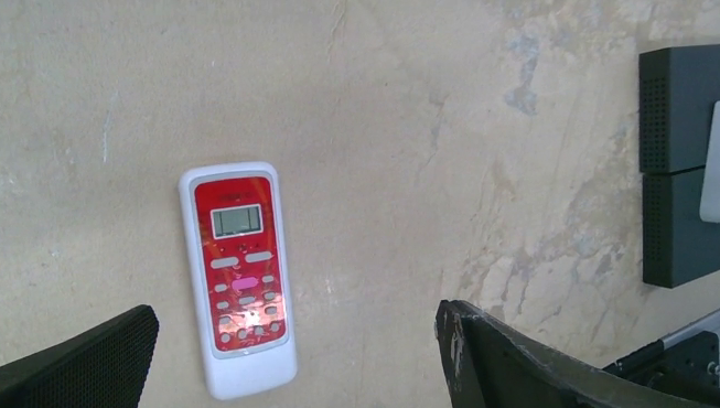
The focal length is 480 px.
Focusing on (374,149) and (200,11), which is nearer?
(200,11)

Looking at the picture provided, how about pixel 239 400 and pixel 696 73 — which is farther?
pixel 696 73

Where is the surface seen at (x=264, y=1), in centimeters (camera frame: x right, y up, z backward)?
(-5.4, 11.4, -26.9)

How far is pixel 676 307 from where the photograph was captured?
474mm

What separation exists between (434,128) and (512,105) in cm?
7.0

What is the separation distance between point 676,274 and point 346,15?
0.36 meters

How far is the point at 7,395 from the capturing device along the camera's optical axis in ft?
0.24

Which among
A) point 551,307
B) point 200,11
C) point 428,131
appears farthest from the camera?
point 551,307

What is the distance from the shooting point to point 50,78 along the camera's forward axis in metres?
0.22

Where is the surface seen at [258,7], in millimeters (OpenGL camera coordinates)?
(-57, 110, -268)

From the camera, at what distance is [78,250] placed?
233mm

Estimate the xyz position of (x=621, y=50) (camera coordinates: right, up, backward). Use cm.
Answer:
(21.2, 12.5, -40.6)

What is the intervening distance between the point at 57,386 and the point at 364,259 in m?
0.23

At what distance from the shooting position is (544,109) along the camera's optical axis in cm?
37.2

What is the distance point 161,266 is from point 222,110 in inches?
3.64

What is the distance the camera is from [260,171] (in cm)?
25.9

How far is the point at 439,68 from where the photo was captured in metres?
0.33

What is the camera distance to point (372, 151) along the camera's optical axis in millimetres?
307

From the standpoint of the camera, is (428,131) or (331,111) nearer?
(331,111)

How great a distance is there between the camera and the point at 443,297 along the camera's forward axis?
34.4 centimetres

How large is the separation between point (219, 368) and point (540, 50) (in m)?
0.32

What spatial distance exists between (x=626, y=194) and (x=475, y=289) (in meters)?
0.17

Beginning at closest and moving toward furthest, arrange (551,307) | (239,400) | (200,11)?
(200,11), (239,400), (551,307)
